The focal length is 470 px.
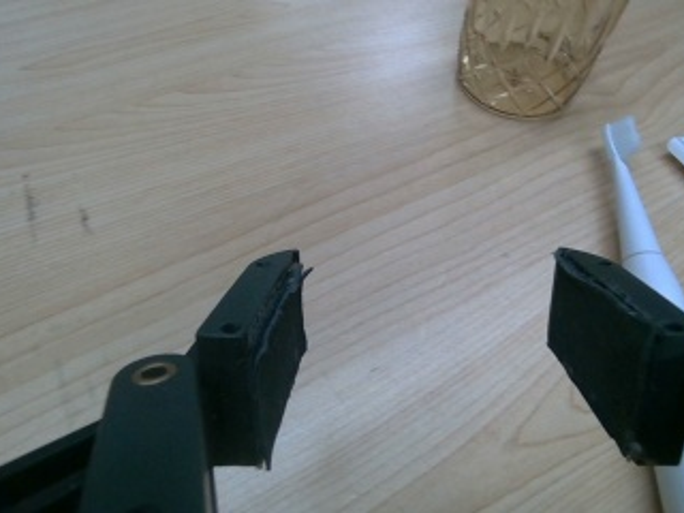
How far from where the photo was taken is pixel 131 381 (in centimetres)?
6.8

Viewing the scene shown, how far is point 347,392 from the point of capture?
17.5 centimetres

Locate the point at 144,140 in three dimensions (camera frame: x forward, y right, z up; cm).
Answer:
(24.1, -9.9, 5.9)

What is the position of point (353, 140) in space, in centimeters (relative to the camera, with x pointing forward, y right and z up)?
(24.0, 0.7, 6.0)

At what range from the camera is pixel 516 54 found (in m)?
0.22

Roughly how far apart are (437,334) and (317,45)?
0.628 ft

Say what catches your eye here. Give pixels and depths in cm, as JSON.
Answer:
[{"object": "cup", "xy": [537, 54], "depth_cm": 21.8}]

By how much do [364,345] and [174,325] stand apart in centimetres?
7.6

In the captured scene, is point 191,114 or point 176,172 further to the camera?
point 191,114

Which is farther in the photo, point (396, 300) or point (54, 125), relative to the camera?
point (54, 125)

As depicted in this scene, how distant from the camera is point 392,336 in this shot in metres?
0.19

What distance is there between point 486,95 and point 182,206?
16.6 cm

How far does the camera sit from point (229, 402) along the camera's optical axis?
2.88 inches

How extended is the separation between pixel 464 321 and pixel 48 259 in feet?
0.58

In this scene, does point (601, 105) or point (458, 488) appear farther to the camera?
point (601, 105)

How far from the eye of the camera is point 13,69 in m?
0.27

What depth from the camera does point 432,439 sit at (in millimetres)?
165

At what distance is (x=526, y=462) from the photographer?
0.525 ft
